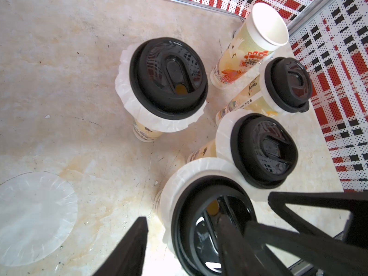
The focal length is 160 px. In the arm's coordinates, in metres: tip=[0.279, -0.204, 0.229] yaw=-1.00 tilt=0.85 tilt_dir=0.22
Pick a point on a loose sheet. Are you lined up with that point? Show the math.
Loose sheet: at (26, 218)
Going straight down, the gripper lands at: (158, 212)
Error right in the image ≈ -0.160 m
Error up in the image ≈ -0.017 m
Image right, in the arm's axes = (cos(yaw), sin(yaw)) = (cos(-1.00), sin(-1.00)) = (0.540, -0.841)
Image up, in the arm's axes = (-sin(yaw), cos(yaw)) = (0.841, 0.540)
Move = error right × image right + error up × image up = -0.160 × (0.540, -0.841) + (-0.017) × (0.841, 0.540) = (-0.101, 0.125) m
Target = tip + move = (0.279, -0.204) + (-0.101, 0.125) = (0.178, -0.079) m
Distance to move = √((-0.101)² + 0.125²) = 0.161 m
Lined up (within 0.02 m)? 0.161 ≥ 0.02, so no
